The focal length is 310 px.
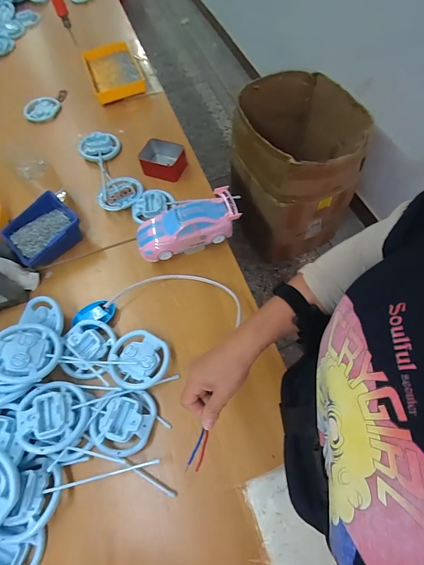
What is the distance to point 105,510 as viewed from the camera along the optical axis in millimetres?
477

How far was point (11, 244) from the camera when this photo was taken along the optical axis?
0.617 meters

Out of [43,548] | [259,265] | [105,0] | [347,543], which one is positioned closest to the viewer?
[347,543]

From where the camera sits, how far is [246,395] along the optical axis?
1.693ft

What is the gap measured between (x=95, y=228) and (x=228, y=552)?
0.647 metres

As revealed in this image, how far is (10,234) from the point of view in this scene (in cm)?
63.1

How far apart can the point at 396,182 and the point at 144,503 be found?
121.7 cm

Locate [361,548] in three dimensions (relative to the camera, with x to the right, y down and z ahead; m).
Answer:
(0.085, 0.151, 0.171)

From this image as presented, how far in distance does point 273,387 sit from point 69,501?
375 mm

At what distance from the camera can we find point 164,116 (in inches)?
32.45

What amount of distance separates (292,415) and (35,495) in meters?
0.382

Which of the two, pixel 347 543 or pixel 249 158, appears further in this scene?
pixel 249 158

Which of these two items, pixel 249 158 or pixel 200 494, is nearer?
pixel 200 494

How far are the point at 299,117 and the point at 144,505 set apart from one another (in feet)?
3.836

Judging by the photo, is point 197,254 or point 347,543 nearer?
point 347,543

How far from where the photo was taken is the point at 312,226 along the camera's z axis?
4.032 ft

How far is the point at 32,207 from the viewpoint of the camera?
0.632m

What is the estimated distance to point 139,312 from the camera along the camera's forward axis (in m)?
0.593

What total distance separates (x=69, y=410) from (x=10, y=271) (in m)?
0.294

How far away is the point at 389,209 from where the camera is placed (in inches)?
46.65

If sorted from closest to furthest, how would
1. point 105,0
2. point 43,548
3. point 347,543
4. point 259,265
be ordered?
point 347,543 < point 43,548 < point 105,0 < point 259,265

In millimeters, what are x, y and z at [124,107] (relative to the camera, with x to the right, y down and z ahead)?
(-229, -461, 816)

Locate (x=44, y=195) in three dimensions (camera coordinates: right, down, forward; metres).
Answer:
(-0.336, -0.174, 0.625)
